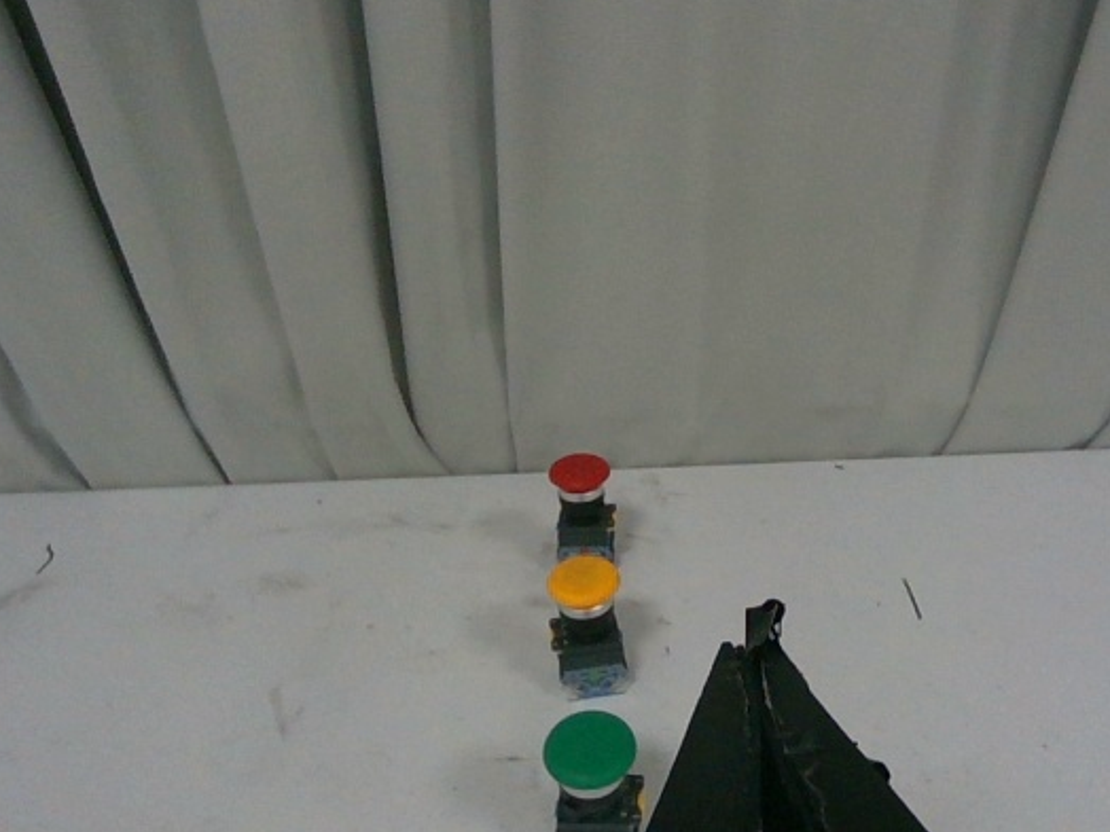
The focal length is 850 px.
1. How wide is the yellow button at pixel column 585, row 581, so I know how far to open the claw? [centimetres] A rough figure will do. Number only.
4
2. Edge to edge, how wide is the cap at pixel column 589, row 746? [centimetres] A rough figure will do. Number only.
4
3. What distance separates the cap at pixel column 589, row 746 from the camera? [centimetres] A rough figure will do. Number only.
35
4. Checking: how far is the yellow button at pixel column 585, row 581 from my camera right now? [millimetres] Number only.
438
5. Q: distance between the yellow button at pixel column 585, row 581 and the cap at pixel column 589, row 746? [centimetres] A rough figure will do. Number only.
11
